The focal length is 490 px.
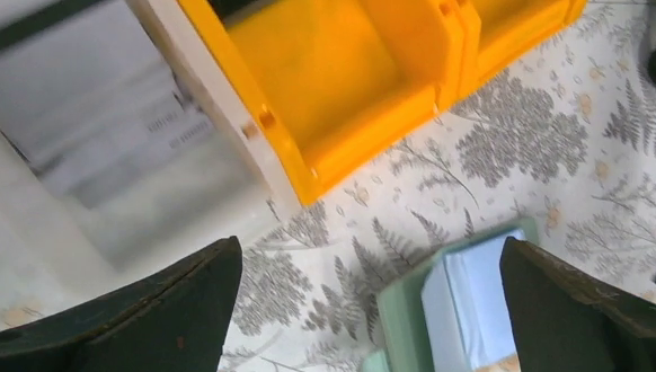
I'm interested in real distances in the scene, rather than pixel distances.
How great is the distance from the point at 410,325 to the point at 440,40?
18.0 cm

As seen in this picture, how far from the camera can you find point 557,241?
37.7 cm

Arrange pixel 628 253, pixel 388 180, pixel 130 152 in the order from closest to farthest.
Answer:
pixel 130 152
pixel 388 180
pixel 628 253

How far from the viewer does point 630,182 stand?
1.283 ft

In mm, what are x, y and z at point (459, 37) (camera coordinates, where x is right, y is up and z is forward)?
(72, 81, 259)

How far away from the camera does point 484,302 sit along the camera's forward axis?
34.9cm

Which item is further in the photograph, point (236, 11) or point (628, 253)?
point (628, 253)

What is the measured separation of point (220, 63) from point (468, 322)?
9.86 inches

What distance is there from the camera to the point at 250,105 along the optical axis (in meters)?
0.233

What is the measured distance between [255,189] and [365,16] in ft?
0.443

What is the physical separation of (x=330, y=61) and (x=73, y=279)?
0.202 meters

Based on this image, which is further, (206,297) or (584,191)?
(584,191)

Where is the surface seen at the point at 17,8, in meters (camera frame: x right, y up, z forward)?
(-0.153, 0.088, 0.257)

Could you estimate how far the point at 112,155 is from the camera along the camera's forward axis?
29.3 cm

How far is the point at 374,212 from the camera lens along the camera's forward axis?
1.105 ft

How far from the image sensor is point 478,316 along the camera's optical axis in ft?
1.147

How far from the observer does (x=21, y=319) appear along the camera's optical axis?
290 millimetres

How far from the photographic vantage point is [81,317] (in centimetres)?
8.7

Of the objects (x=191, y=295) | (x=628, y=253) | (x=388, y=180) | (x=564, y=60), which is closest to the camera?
(x=191, y=295)

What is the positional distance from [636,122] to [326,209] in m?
0.280

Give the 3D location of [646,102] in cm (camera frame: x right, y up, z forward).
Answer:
(27.5, 7.3, 38.9)

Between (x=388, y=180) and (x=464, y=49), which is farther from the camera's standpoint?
(x=388, y=180)

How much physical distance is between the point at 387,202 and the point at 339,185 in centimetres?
3.7
